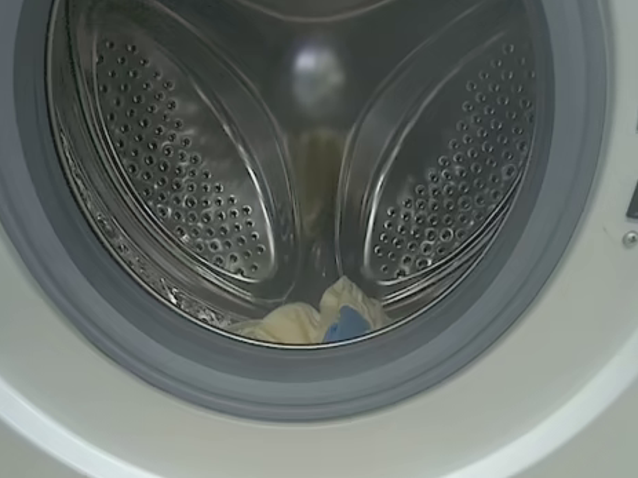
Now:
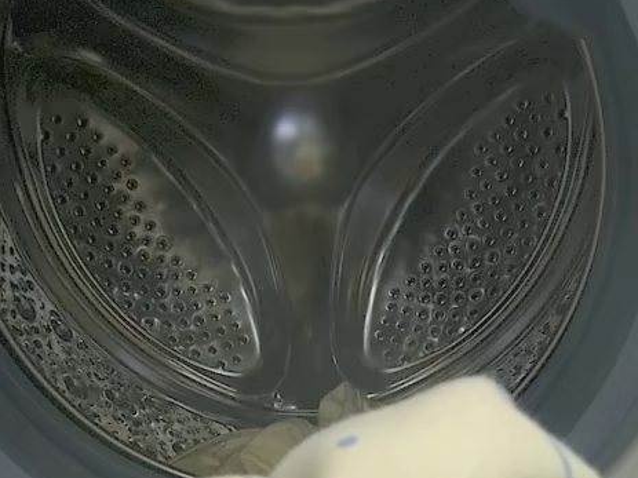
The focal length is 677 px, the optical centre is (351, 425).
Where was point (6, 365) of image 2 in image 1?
[83, 220]
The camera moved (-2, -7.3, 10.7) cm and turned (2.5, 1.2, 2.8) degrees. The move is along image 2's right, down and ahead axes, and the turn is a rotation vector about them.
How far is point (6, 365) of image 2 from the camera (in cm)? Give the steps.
Match in image 1: (83, 220)
Lens distortion: small
Corrected for the turn = (83, 220) rotated by (-2.5, -1.2, -2.8) degrees = (61, 264)
Parallax in y = 264 - 365 = -101 px
Pixels from centre = 264 - 425 = -161 px
Depth = (focal length × move down - pixels from centre × move ahead) / parallax = (677 × (-7.3) - (-161) × 10.7) / (-101) = (-4942.1 - (-1722.7)) / (-101) = -3219.4 / (-101) = 31.9 cm
